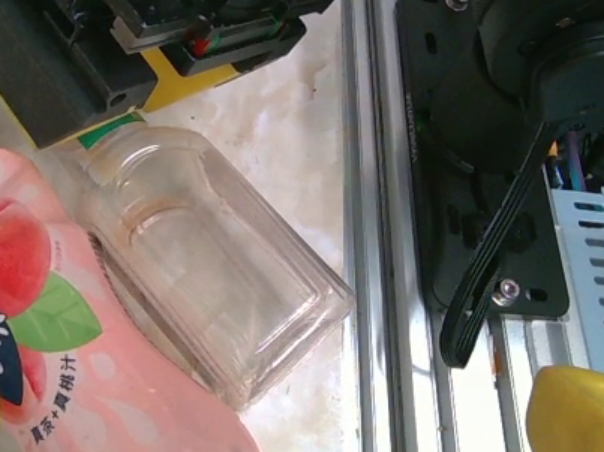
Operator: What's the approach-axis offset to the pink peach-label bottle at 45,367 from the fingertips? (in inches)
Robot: About 2.6 in, forward only.
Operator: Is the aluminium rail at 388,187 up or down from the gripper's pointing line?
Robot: In gripper coordinates, pointing straight at the aluminium rail at 388,187 requires the gripper to move down.
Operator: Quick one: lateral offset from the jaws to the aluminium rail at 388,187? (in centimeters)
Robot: 6.5 cm to the right, more or less.
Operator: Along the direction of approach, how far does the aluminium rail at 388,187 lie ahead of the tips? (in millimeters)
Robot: 201 mm more.
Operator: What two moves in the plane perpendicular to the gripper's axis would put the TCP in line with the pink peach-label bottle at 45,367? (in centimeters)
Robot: Move the gripper 6.6 cm to the left and 5.8 cm down.
